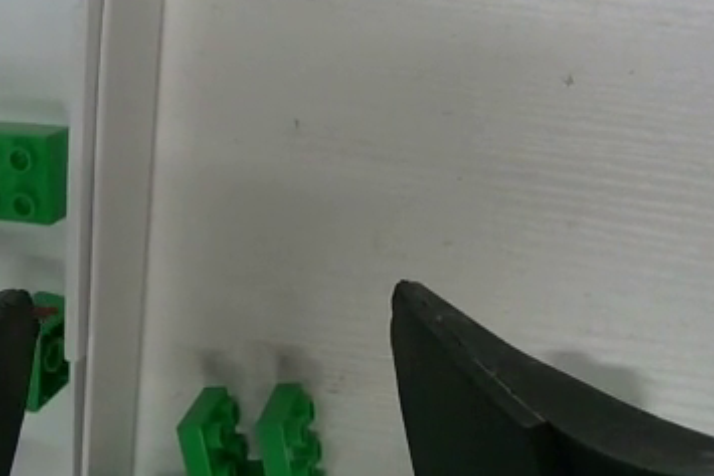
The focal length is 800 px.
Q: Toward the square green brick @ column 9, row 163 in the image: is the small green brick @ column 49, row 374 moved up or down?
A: up
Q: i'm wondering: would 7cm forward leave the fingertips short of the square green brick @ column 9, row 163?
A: Yes.
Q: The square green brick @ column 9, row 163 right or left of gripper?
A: left
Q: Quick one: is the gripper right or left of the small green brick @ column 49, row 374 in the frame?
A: right
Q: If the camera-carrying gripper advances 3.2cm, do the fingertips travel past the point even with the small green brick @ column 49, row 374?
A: No.
